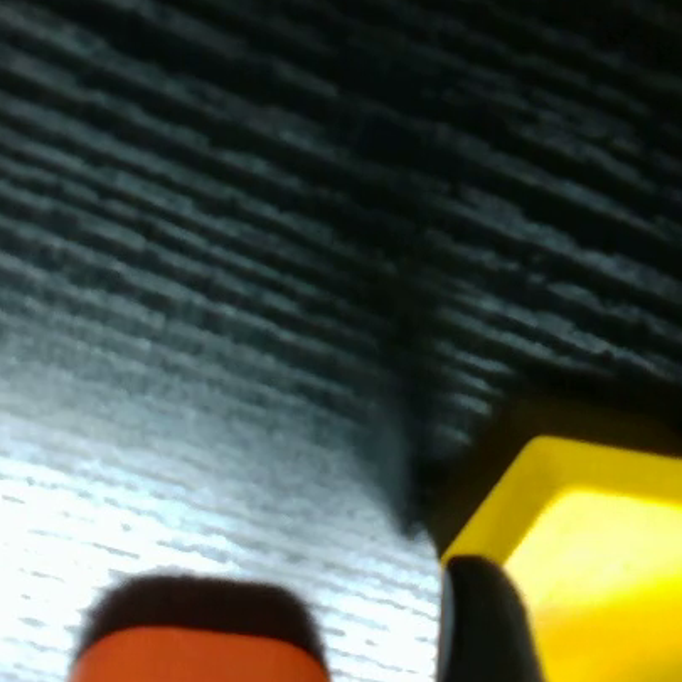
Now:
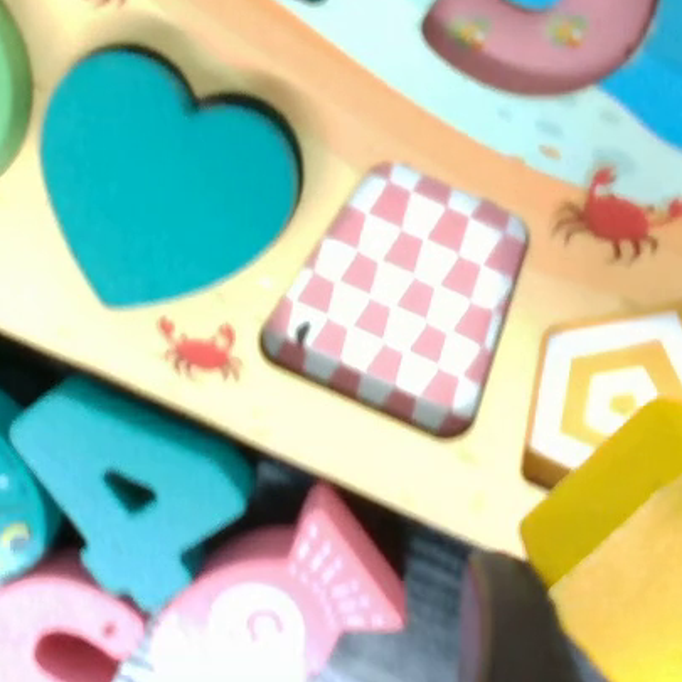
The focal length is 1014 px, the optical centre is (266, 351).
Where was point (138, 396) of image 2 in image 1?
out of view
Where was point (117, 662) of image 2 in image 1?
out of view
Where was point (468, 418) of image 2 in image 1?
out of view
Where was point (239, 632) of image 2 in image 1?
out of view
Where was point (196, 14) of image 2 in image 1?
out of view
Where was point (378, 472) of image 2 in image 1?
out of view
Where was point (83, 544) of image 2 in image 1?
out of view
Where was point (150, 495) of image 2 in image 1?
out of view
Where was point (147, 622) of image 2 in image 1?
out of view
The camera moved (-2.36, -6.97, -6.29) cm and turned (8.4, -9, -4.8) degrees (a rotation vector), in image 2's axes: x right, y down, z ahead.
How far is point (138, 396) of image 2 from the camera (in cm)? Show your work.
In image 1: out of view, so can't triangulate
Depth ≈ 16.1 cm
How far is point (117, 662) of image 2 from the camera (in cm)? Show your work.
In image 1: out of view, so can't triangulate
Depth ≈ 17.5 cm
